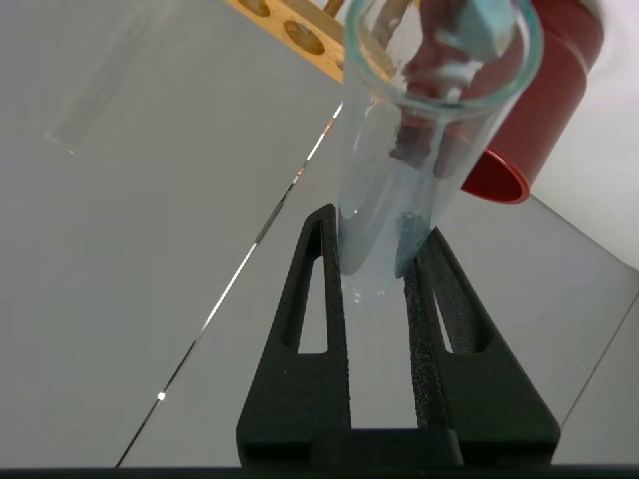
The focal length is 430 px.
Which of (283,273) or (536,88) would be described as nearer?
(536,88)

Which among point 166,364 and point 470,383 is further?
point 166,364

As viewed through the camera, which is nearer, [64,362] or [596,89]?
[596,89]

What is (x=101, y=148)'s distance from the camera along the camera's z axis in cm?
38.0

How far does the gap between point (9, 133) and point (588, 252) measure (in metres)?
0.58

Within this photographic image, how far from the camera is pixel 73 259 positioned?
15.22 inches

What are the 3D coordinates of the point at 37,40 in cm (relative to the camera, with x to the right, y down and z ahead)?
(-23.6, -16.7, 36.3)

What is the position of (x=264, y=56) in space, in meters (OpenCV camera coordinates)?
(-0.050, -0.168, 0.393)

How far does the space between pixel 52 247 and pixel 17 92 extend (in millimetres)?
133

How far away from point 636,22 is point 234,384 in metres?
0.40

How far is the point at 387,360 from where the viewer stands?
1.454 feet

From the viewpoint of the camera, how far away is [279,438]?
6.8 cm

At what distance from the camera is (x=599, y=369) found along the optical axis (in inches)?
19.39

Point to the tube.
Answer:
(418, 140)

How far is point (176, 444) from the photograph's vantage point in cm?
41.9

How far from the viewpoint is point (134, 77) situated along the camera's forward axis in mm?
378

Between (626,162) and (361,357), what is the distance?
28.7cm

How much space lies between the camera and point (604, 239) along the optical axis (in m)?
0.45
